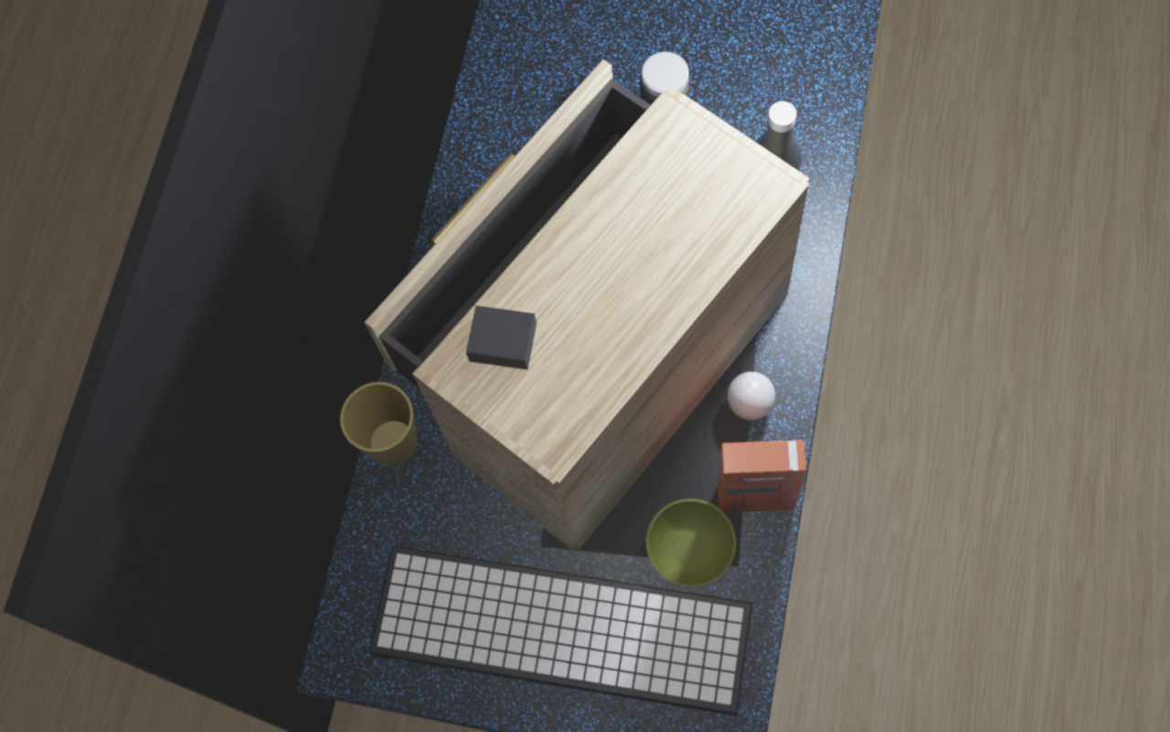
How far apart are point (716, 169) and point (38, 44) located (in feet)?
6.926

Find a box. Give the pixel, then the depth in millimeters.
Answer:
(760,476), 1586 millimeters

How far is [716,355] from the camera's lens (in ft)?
5.557

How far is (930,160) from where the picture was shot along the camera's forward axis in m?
2.906

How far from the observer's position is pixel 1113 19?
9.818ft

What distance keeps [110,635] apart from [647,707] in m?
0.608

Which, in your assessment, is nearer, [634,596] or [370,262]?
[634,596]

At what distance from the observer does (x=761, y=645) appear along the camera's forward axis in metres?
1.680

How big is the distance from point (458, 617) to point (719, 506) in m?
0.334

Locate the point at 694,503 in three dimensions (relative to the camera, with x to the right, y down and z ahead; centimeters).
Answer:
(13.0, 16.4, 171.6)

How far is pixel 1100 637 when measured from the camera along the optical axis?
8.418 feet

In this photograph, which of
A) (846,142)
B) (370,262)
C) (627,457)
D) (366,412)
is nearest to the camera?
(627,457)

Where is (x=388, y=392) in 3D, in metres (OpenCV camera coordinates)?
(-0.234, 0.032, 1.723)

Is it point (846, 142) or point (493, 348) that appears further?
point (846, 142)

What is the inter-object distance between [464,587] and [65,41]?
1976 mm

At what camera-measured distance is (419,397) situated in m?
1.810

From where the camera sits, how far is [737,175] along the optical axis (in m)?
1.551

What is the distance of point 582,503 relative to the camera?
1593mm
